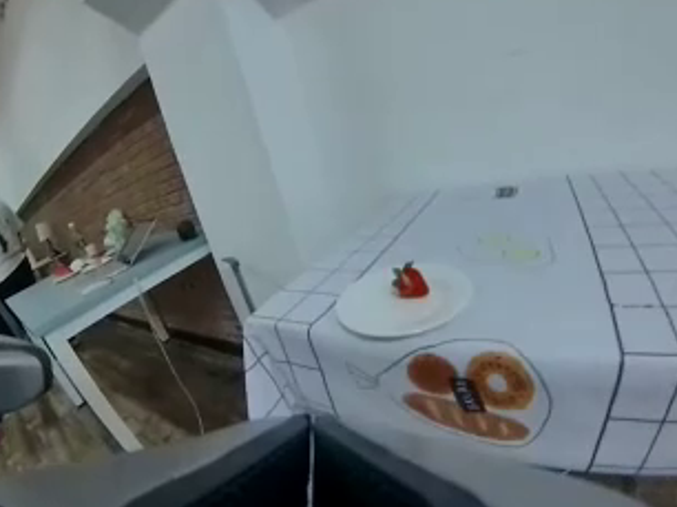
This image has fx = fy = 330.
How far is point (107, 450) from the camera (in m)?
1.131
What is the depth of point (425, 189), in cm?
76.8
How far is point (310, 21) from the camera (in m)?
0.720
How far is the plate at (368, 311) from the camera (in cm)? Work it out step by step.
Real size ≈ 14.9 cm
Opposite edges: (336, 305), (469, 297)
Apparent size = √((469 − 336)² + (305 − 297)²) = 133 px
Depth = focal length × real size ÷ apparent size = 330 × 14.9 ÷ 133 = 37.0 cm
